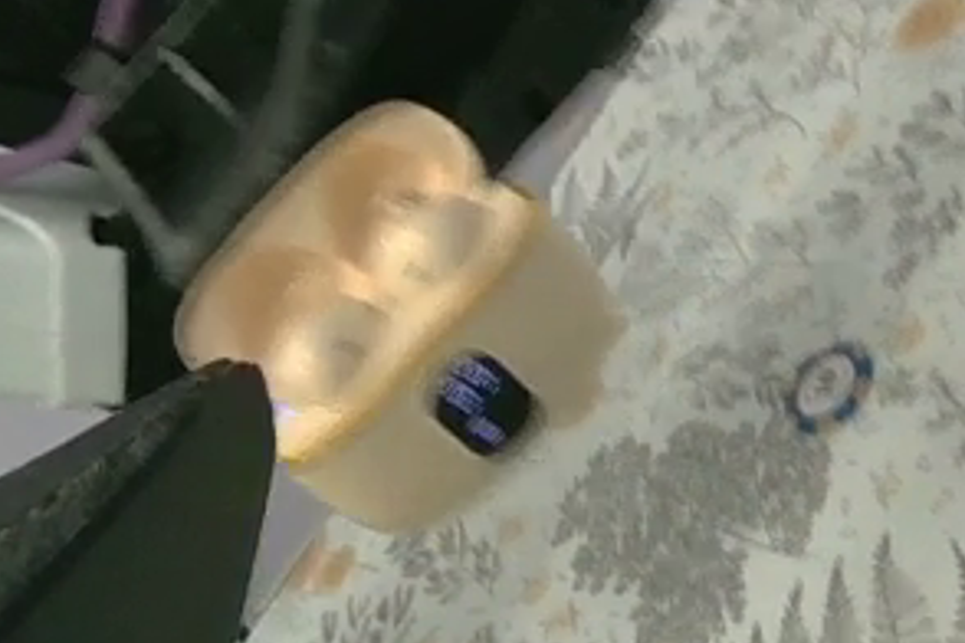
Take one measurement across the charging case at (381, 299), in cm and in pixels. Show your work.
True size ~ 5.3 cm
Edge pixels: (276, 188), (521, 448)
Apparent size = sqrt((521 - 276)**2 + (448 - 188)**2) = 357 px
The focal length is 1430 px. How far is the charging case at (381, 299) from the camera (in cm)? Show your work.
Distance from the camera = focal length * true size / apparent size = 1430 * 5.3 / 357 = 21.2 cm
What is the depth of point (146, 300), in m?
0.369
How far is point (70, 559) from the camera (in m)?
0.099
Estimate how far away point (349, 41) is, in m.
0.252
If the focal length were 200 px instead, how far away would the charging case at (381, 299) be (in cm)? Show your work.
Distance from the camera = focal length * true size / apparent size = 200 * 5.3 / 357 = 3.0 cm
